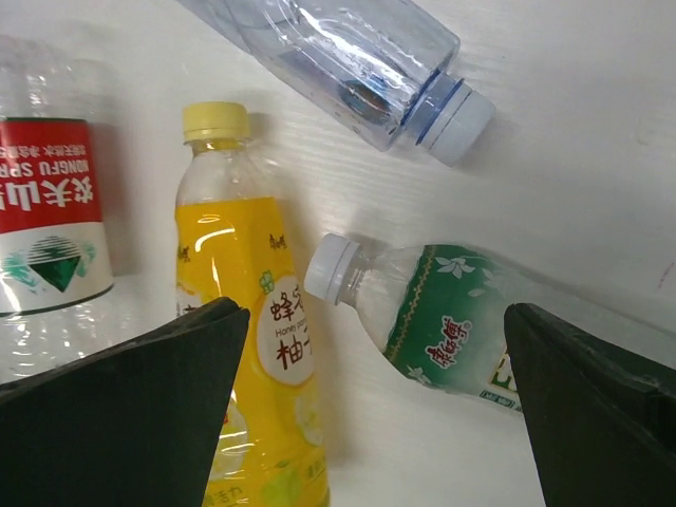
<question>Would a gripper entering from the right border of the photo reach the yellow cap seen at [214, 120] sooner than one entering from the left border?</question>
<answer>no</answer>
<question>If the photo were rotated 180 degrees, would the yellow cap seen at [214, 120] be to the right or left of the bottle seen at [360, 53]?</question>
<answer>right</answer>
